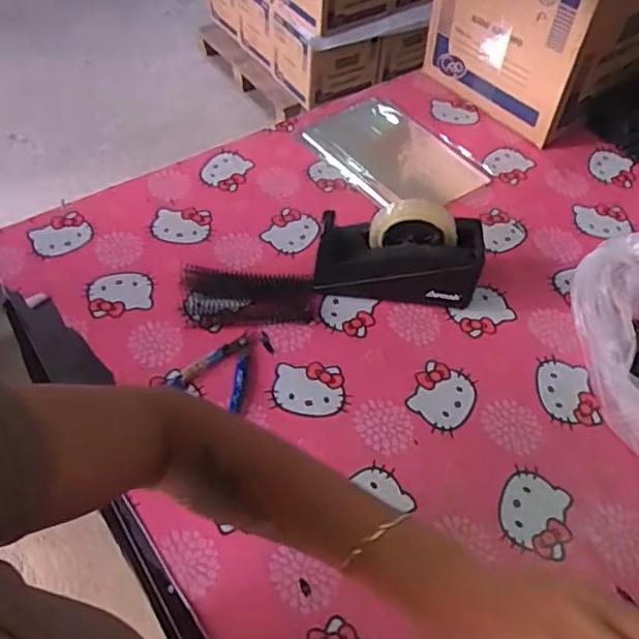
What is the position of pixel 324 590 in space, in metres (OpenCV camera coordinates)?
(0.004, 0.258, 0.575)

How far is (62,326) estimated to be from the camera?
752mm

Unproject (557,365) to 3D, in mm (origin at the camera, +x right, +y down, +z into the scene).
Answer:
(293, 57, 744)

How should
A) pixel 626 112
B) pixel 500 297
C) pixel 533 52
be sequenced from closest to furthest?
pixel 500 297 < pixel 533 52 < pixel 626 112

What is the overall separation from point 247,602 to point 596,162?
2.823ft

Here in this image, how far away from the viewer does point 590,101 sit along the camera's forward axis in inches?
40.21

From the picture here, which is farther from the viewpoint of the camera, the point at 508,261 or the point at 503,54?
the point at 503,54

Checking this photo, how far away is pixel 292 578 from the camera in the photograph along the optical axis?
58.2cm

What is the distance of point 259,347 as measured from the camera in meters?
0.743

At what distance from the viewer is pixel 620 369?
699 millimetres

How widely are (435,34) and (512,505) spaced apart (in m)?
0.862

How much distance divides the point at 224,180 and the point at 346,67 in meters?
1.731

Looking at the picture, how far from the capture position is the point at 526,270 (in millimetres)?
844

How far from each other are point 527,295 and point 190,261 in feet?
1.503

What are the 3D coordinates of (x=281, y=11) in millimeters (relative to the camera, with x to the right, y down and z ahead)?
(-144, -1176, 2312)

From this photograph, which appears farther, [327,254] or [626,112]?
[626,112]

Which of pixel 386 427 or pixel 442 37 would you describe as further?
pixel 442 37

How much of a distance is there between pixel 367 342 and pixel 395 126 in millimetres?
529

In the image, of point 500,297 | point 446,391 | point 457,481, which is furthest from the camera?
point 500,297

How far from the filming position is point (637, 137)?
99.1 centimetres

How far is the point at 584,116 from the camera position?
102.8 centimetres

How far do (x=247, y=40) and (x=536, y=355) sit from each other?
2.225m

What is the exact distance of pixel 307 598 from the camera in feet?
1.878
